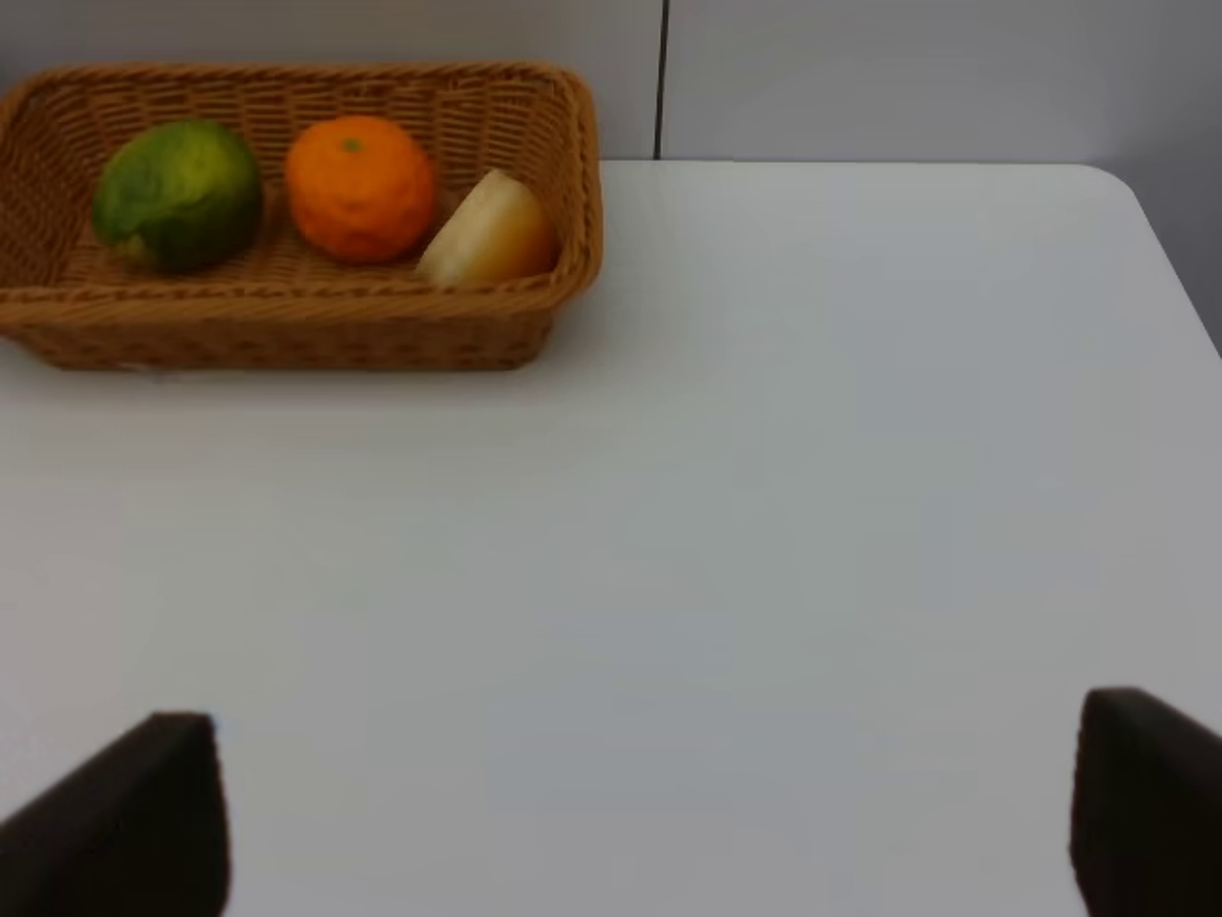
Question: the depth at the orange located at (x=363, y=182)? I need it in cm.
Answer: About 54.5cm from the camera.

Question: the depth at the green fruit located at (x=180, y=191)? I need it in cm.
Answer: About 52.7cm from the camera.

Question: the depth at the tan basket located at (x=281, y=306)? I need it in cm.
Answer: About 47.5cm from the camera.

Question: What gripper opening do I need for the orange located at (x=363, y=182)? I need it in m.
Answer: Around 0.068m across.

